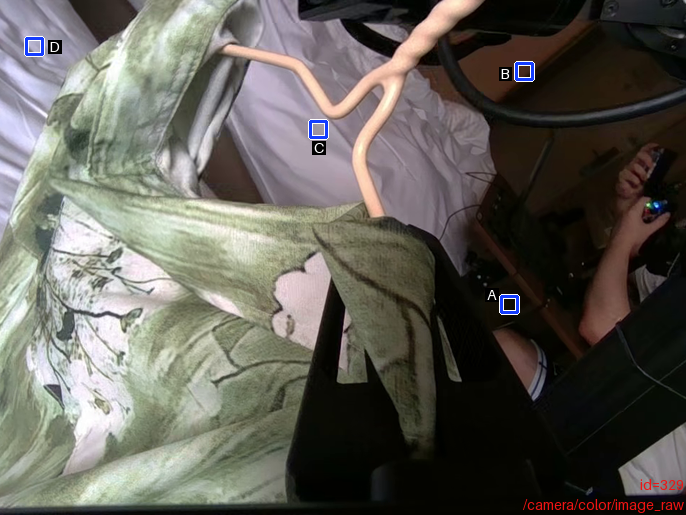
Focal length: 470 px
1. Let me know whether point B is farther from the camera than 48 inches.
yes
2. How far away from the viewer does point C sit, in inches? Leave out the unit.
43.1
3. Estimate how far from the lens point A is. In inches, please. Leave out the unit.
44.5
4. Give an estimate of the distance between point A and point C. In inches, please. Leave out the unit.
24.8
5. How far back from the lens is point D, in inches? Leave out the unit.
24.1
